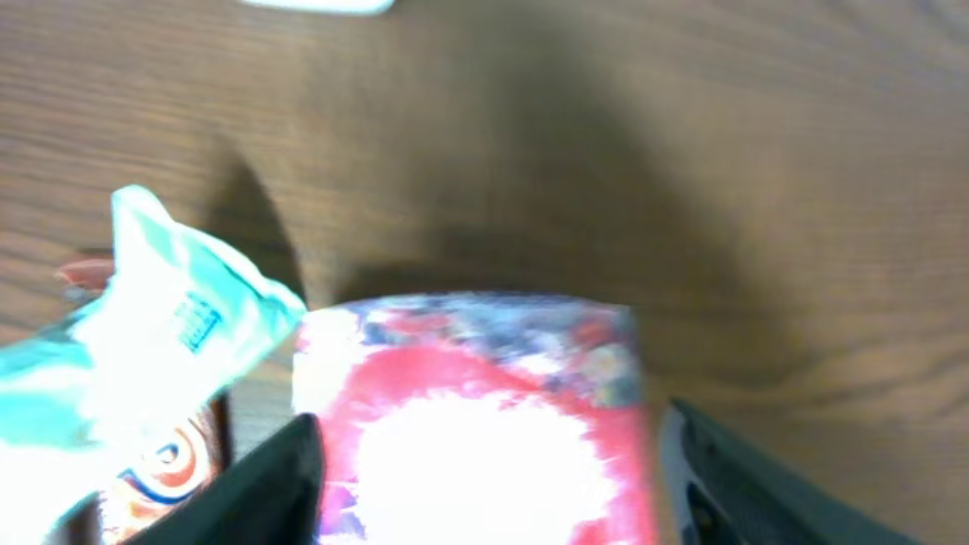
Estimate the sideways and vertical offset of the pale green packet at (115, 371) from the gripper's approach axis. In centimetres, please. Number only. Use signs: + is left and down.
12.0, 2.6
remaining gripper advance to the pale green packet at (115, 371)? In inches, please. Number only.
2.3
